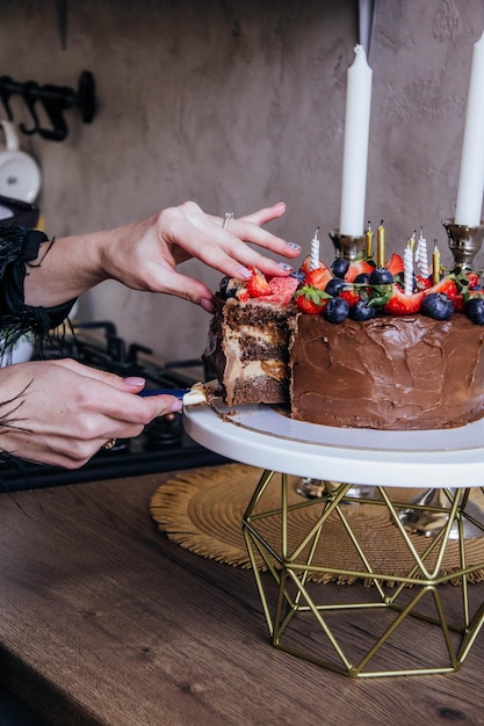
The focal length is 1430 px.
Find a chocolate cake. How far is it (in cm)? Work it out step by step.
Pixel: (250, 351)
Opposite edges: (244, 303), (257, 403)
Apparent span = sqrt((257 - 244)**2 + (403 - 303)**2) = 101 px
Actual span ~ 9.8 cm
Distance = focal length * actual span / apparent span = 1430 * 9.8 / 101 = 138.8 cm
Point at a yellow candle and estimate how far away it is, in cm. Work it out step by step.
Pixel: (381, 245)
Opposite edges: (380, 266), (382, 219)
Apparent span = sqrt((382 - 380)**2 + (266 - 219)**2) = 47 px
Actual span ~ 4.5 cm
Distance = focal length * actual span / apparent span = 1430 * 4.5 / 47 = 136.9 cm
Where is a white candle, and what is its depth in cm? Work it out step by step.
Pixel: (355, 145)
Opposite edges: (351, 236), (360, 45)
Apparent span = sqrt((360 - 351)**2 + (236 - 45)**2) = 191 px
Actual span ~ 20.9 cm
Distance = focal length * actual span / apparent span = 1430 * 20.9 / 191 = 156.5 cm
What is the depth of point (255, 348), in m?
1.40
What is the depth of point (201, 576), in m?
1.47
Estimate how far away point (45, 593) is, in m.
1.42
